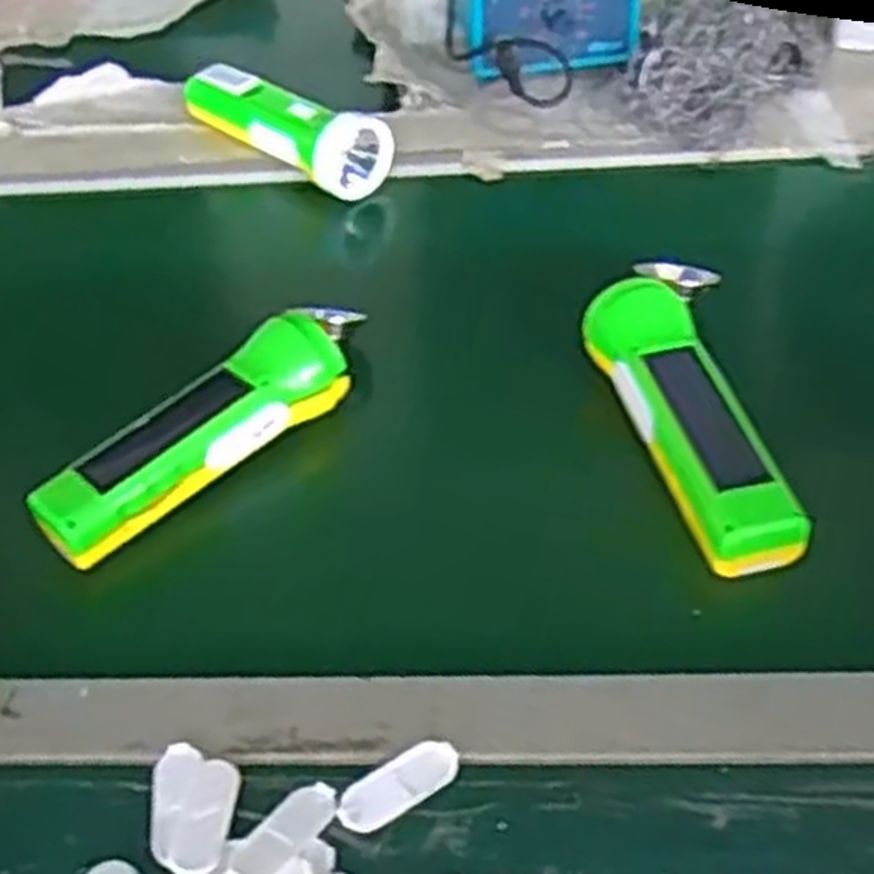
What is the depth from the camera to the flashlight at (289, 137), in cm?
81.9
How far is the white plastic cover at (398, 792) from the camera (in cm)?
45.8
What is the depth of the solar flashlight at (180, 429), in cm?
59.2
